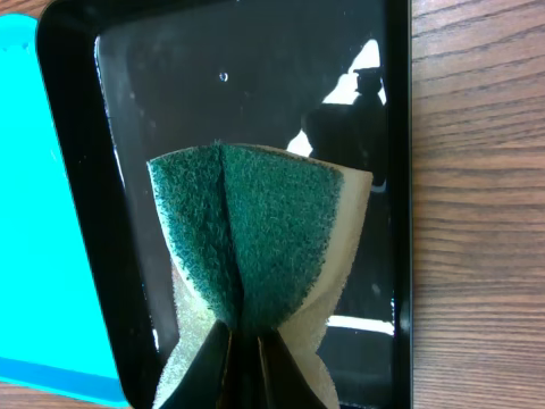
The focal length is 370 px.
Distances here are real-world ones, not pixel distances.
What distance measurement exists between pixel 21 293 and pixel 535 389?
14.99 inches

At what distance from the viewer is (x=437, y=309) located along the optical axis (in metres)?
0.21

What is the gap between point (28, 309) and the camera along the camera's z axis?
313 millimetres

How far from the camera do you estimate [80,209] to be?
21.3cm

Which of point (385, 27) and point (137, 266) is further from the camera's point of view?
point (137, 266)

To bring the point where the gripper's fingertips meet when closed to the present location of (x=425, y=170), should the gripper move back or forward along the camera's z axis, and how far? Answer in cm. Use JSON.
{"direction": "forward", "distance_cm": 10.0}

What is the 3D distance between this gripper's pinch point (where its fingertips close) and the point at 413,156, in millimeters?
140

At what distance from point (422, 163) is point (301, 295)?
13.2 cm

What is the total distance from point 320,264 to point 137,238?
19.3 centimetres

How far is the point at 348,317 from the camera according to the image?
22.8cm

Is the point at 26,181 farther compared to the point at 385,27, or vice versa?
the point at 26,181

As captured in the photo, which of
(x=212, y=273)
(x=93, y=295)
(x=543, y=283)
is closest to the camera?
(x=212, y=273)

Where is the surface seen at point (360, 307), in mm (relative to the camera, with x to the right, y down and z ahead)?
(52, 61, 224)

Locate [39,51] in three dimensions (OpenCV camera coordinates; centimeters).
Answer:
(-12.5, -8.2, 18.5)

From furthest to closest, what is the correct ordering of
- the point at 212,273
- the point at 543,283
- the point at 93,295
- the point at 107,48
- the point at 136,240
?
the point at 93,295 > the point at 136,240 > the point at 107,48 > the point at 543,283 > the point at 212,273

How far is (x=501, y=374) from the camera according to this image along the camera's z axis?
21.5 cm

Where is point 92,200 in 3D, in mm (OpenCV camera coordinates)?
(-112, -2, 221)

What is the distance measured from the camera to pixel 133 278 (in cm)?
25.4

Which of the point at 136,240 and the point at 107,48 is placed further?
the point at 136,240

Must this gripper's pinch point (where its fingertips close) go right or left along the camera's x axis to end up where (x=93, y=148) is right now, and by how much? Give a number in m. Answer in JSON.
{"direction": "left", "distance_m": 0.104}

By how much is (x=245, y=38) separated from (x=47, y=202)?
0.20 metres

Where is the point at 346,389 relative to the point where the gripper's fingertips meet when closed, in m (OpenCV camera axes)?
(0.055, 0.084, 0.146)

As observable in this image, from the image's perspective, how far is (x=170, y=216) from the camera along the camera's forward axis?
9.1cm

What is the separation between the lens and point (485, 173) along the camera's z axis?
0.19 metres

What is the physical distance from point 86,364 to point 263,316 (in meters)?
0.30

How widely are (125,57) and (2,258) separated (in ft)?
0.72

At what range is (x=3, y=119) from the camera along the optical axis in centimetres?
25.9
